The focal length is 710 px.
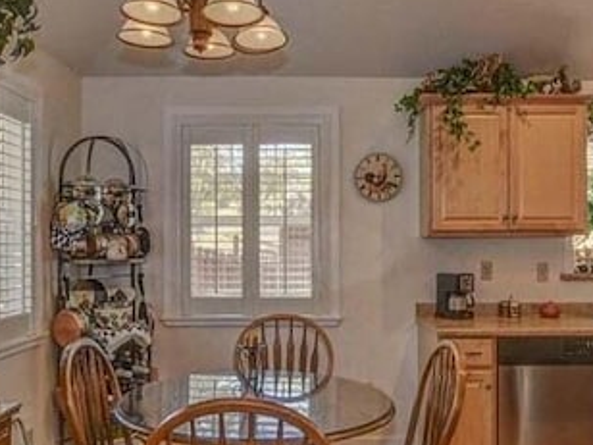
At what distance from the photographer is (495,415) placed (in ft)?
12.6

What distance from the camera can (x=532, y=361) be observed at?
3.84m

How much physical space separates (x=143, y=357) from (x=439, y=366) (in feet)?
6.38

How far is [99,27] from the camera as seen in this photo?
4.09 meters

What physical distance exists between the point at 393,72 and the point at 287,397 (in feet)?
8.14

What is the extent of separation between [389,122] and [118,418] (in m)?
2.79

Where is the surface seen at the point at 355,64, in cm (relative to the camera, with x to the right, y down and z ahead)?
(37, -99, 449)

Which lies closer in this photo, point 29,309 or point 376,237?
point 29,309

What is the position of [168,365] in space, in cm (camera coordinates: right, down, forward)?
(-82, 92, 459)

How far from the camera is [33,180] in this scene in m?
3.83

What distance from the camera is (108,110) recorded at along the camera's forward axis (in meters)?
4.61

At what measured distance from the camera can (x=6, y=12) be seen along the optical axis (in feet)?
7.62

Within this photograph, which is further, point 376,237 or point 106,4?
point 376,237

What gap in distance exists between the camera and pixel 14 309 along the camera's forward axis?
3.61 m

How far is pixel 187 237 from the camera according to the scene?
4.60 meters

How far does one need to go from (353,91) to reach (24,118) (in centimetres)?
201

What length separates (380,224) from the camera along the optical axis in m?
4.60

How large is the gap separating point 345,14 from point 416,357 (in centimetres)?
216

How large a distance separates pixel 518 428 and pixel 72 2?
10.6 ft

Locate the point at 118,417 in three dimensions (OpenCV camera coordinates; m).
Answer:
(-0.62, 0.68, 2.49)
